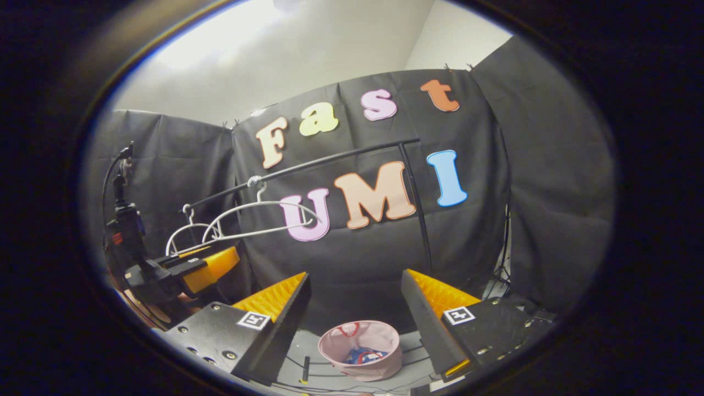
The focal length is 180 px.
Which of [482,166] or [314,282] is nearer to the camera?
[482,166]

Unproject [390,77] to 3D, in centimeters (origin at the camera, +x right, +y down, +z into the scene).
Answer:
(22.3, -84.9, 77.6)

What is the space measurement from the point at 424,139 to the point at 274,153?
867mm

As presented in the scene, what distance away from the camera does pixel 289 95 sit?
36.84 inches

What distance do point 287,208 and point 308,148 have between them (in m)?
0.407

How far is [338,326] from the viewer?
2.446 feet

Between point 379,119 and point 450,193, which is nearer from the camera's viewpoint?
point 450,193

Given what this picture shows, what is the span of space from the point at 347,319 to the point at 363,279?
1.223 feet

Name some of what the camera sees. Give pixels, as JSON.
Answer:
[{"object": "pink hamper", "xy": [362, 336]}]

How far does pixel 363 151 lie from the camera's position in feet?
1.573

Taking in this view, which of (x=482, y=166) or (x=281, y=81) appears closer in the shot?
(x=482, y=166)

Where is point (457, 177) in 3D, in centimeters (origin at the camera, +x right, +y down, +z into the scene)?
(49.6, -13.7, 72.5)

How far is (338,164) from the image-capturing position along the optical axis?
883mm

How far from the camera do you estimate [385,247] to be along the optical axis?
0.838 m

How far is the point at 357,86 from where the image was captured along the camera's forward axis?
0.839 metres

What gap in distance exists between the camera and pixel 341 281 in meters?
0.868

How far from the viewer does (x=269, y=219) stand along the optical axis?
969 mm

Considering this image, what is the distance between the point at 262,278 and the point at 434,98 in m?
1.602
